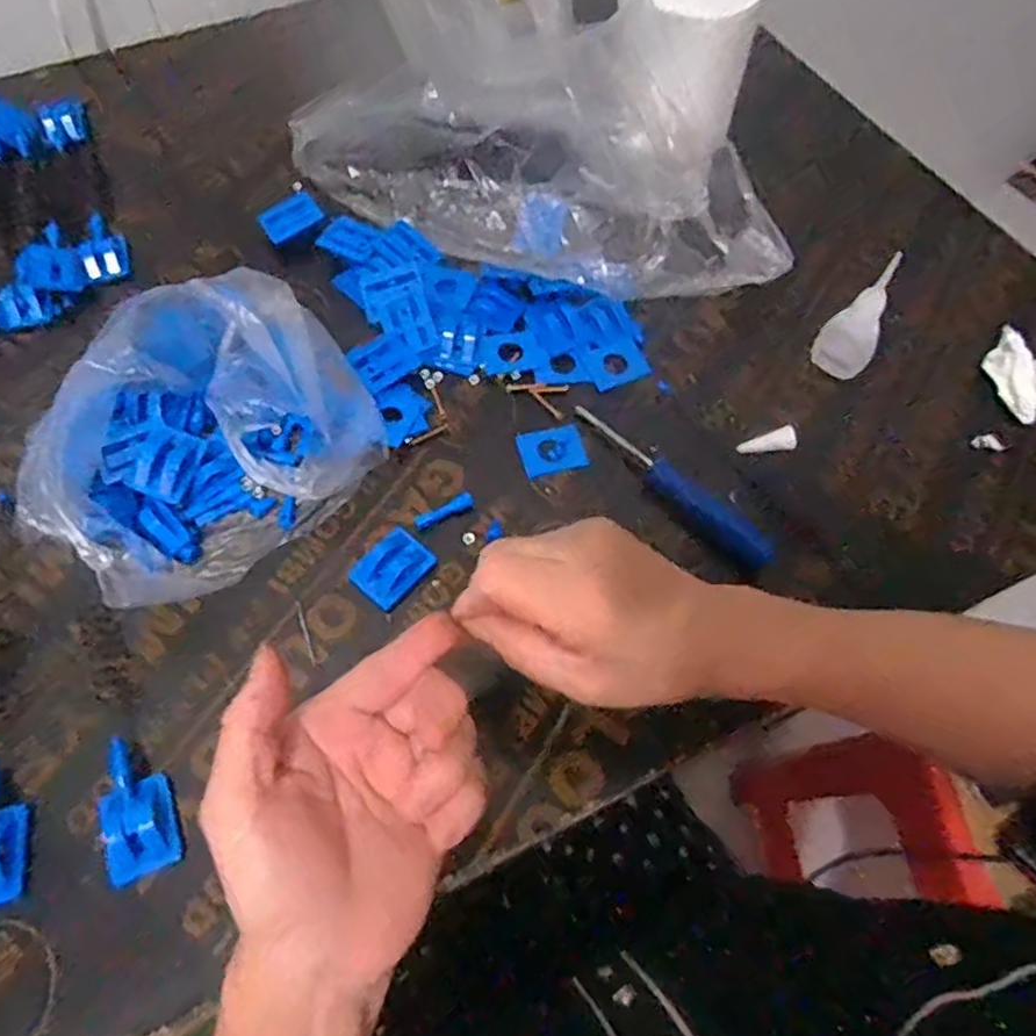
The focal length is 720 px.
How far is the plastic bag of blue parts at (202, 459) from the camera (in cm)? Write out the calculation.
Endpoints: (287, 285), (35, 537)
Real size ~ 21.4 cm
Size in pixels = sqrt((287 - 35)**2 + (537 - 285)**2) = 356 px
Depth = focal length * real size / size in pixels = 720 * 21.4 / 356 = 43.3 cm
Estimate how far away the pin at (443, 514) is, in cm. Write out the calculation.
Endpoints: (414, 528), (473, 498)
Real size ~ 4.1 cm
Size in pixels = sqrt((473 - 414)**2 + (528 - 498)**2) = 66 px
Depth = focal length * real size / size in pixels = 720 * 4.1 / 66 = 44.7 cm
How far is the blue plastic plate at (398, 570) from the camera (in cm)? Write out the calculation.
Endpoints: (364, 596), (421, 542)
Real size ~ 4.6 cm
Size in pixels = sqrt((421 - 364)**2 + (596 - 542)**2) = 79 px
Depth = focal length * real size / size in pixels = 720 * 4.6 / 79 = 41.9 cm
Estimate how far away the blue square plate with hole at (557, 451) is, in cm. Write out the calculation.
Endpoints: (519, 458), (584, 444)
Real size ~ 4.3 cm
Size in pixels = sqrt((584 - 519)**2 + (458 - 444)**2) = 66 px
Depth = focal length * real size / size in pixels = 720 * 4.3 / 66 = 46.9 cm
